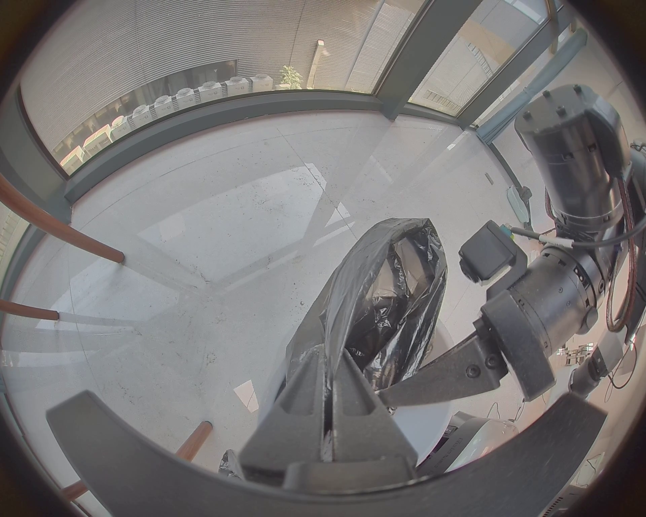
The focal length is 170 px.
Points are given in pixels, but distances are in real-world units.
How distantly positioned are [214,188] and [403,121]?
1.123 m

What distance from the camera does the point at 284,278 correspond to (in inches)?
14.94

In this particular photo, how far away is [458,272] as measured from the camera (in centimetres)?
56.2

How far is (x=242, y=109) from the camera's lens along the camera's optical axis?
45.2 centimetres

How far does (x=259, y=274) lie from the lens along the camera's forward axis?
1.204ft

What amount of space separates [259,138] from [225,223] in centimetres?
32.5

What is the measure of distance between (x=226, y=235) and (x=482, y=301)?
0.948 metres

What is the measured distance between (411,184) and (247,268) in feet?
2.176

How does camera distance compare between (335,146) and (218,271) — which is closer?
(218,271)

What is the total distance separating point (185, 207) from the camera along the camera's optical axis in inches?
13.97

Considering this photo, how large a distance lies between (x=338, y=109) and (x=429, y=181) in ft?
1.770

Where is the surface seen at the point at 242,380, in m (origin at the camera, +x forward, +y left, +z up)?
(0.292, 0.165, -0.248)

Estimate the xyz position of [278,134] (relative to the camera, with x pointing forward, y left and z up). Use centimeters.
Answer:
(50.8, 15.3, 42.5)

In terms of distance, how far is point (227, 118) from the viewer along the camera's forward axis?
447mm

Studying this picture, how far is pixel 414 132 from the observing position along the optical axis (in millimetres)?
828

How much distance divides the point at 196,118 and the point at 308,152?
39.0 centimetres

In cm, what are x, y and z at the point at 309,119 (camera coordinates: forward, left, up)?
(58.0, 5.5, 55.4)

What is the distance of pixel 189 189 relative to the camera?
369mm

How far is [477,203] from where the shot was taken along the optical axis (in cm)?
80.4

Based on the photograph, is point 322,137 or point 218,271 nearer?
point 218,271

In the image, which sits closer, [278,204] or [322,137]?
[278,204]
